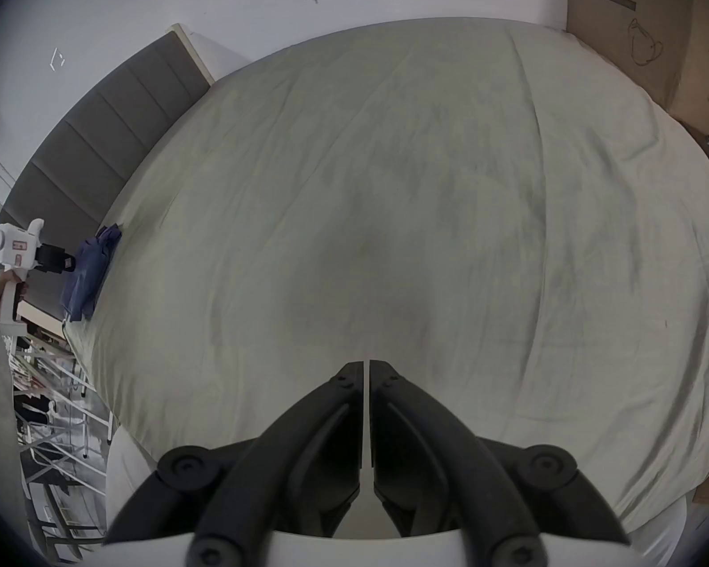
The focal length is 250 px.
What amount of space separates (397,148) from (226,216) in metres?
0.203

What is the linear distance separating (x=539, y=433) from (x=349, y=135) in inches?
12.68

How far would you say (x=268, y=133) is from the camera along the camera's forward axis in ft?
1.039

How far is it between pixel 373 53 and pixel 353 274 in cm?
51.3

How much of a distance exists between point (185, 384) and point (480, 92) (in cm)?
46.9

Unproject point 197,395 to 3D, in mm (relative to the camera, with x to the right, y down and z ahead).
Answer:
(-136, 100, 180)

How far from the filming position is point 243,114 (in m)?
0.394

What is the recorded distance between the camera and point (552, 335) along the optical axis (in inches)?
5.04

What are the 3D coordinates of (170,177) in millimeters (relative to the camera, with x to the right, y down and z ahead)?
(-365, -199, 381)

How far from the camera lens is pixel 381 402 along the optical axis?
0.084 metres

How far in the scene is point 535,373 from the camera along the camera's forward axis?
0.407 feet

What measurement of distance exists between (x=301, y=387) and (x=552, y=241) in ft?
0.689

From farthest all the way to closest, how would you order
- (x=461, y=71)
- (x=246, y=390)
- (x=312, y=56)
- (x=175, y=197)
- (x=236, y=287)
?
(x=312, y=56) > (x=175, y=197) > (x=461, y=71) > (x=236, y=287) > (x=246, y=390)

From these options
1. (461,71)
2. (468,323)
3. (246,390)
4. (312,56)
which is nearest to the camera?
(468,323)

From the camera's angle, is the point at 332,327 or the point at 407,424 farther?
the point at 332,327

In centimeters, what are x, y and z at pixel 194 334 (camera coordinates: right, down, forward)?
(-15.0, 5.1, 20.5)

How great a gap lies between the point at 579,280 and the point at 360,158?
0.225 m

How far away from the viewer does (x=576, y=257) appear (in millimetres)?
138

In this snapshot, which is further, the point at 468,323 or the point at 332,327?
the point at 332,327

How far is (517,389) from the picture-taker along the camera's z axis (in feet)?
0.408

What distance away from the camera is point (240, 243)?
23.3cm

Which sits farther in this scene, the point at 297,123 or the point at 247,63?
the point at 247,63

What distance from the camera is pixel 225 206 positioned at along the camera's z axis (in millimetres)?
268
